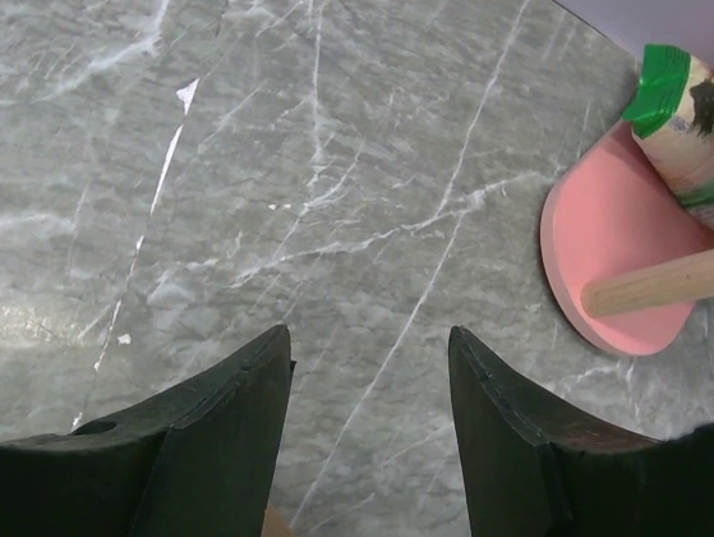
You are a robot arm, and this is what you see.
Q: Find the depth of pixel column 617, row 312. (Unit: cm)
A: 38.0 cm.
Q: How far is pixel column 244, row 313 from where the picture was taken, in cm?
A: 31.5 cm.
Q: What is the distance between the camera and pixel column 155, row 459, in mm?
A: 66 mm.
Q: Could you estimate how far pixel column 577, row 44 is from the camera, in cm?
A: 53.3 cm.
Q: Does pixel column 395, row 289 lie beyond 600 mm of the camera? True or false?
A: False.
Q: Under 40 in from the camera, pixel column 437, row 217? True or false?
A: True.
